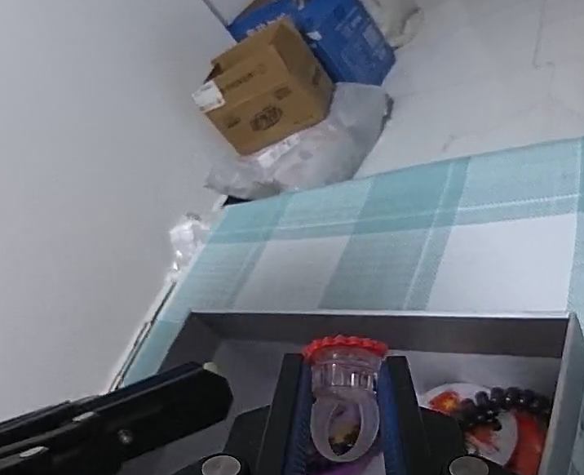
How far away does the spot at column 527, row 379 sit from the point where this was shot in cm? Answer: 15.5 centimeters
Tell me the distance from the viewpoint to the spot at column 95, row 284. (Unit: cm) Answer: 106.7 centimeters
Is the spot at column 440, row 474 at a shallower depth than the spot at column 538, row 175? Answer: yes
How far do you reckon the spot at column 471, row 127 is from the spot at column 538, row 175 in cm? Answer: 84.1 centimeters
The spot at column 285, row 83 closer than 60 centimeters to the lens? Answer: no
What is the distance between the camera and the spot at column 471, row 127 in cm? Answer: 102.2 centimeters
What is the distance between the camera and the spot at column 148, row 37 in cm? Answer: 116.3 centimeters
